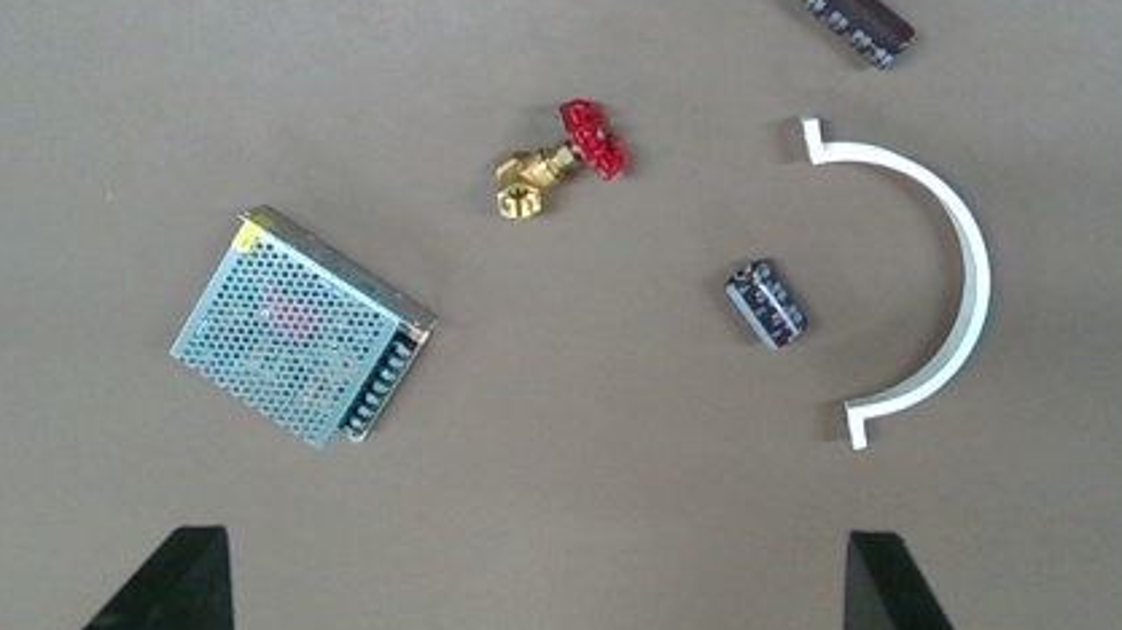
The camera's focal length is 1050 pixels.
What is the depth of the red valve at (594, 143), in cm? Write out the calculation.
Actual size: about 4.9 cm
Edges: (569, 103), (616, 176)
Size in the image = sqrt((616 - 569)^2 + (176 - 103)^2) = 87 px
Distance from the camera = focal length * actual size / size in the image = 1050 * 4.9 / 87 = 59.1 cm
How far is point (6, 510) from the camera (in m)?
0.687
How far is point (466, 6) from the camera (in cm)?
61.8
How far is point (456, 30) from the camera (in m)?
0.620
